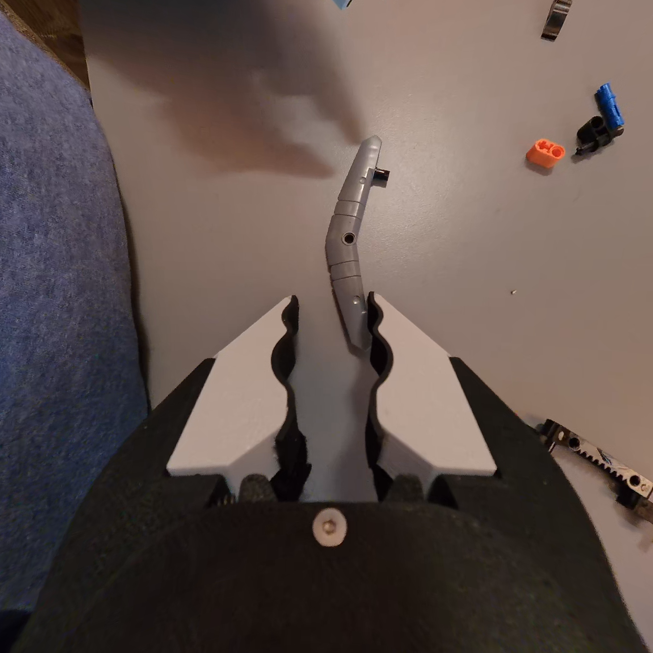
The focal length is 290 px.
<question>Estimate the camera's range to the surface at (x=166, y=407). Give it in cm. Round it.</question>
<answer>8 cm.</answer>
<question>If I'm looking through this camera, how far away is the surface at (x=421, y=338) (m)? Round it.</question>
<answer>0.10 m.</answer>
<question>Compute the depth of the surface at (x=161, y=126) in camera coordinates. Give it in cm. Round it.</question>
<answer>17 cm.</answer>
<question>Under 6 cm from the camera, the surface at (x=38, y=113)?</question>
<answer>No.</answer>
